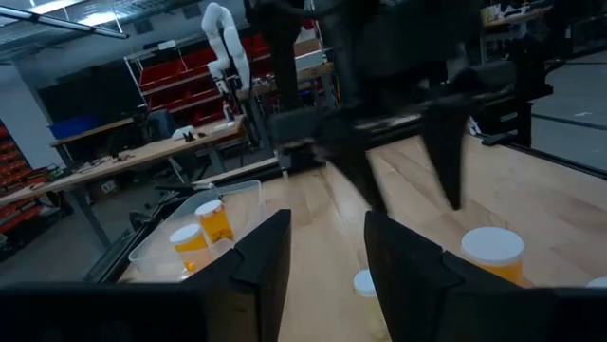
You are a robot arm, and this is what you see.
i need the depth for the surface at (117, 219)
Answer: Around 312.5 cm
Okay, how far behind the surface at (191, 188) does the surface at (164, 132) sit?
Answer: Around 197.9 cm
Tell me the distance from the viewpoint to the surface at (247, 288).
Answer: Around 5.7 cm
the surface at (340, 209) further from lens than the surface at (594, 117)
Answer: No
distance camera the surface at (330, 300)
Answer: Around 34.3 cm
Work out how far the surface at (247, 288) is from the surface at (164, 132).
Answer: Around 300.3 cm
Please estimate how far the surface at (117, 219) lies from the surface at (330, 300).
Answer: Around 342.2 cm
